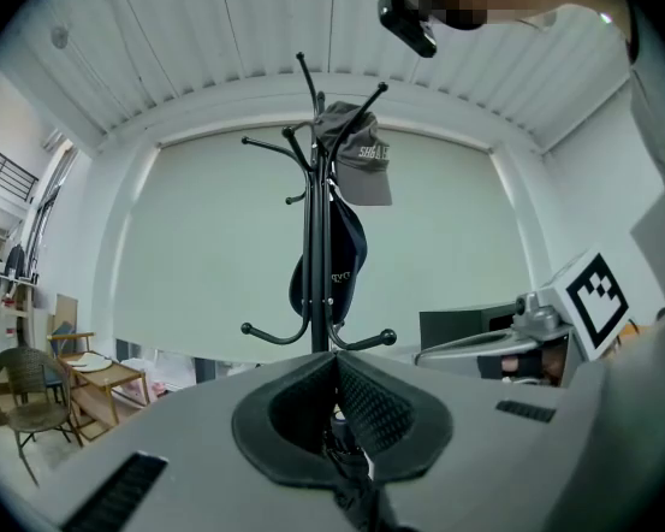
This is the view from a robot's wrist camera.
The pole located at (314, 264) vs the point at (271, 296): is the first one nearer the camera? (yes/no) yes
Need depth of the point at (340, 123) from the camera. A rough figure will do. 0.34 meters
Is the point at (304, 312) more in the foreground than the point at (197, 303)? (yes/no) yes
